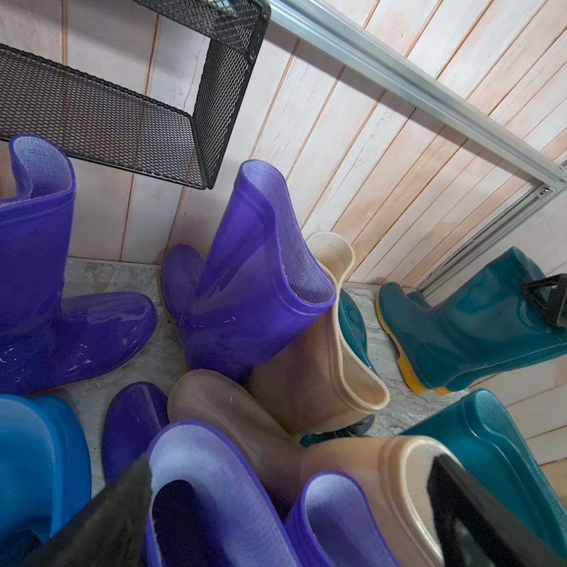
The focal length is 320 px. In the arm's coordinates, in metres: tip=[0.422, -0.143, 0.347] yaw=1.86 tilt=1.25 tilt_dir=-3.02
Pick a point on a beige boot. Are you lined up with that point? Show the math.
Beige boot: pixel (315, 386)
Where the gripper would land if it went straight down: (219, 512)
Error right in the image ≈ 0.088 m
Error up in the image ≈ 0.099 m
Image right, in the arm's axes = (cos(yaw), sin(yaw)) = (cos(1.86), sin(1.86)) = (-0.285, 0.958)
Image up, in the arm's axes = (-sin(yaw), cos(yaw)) = (-0.958, -0.285)
Move = error right × image right + error up × image up = 0.088 × (-0.285, 0.958) + 0.099 × (-0.958, -0.285) = (-0.120, 0.056) m
Target = tip + move = (0.422, -0.143) + (-0.120, 0.056) = (0.302, -0.087) m
Distance to move = √((-0.120)² + 0.056²) = 0.132 m
Lined up (within 0.02 m)? 0.132 ≥ 0.02, so no
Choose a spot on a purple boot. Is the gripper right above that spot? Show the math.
Purple boot: pixel (243, 300)
Where the gripper would land if it went straight down: (219, 512)
Error right in the image ≈ 0.012 m
Error up in the image ≈ 0.157 m
Image right, in the arm's axes = (cos(yaw), sin(yaw)) = (cos(1.86), sin(1.86)) = (-0.285, 0.958)
Image up, in the arm's axes = (-sin(yaw), cos(yaw)) = (-0.958, -0.285)
Move = error right × image right + error up × image up = 0.012 × (-0.285, 0.958) + 0.157 × (-0.958, -0.285) = (-0.154, -0.033) m
Target = tip + move = (0.422, -0.143) + (-0.154, -0.033) = (0.268, -0.176) m
Distance to move = √((-0.154)² + (-0.033)²) = 0.157 m
Lined up (within 0.02 m)? 0.157 ≥ 0.02, so no
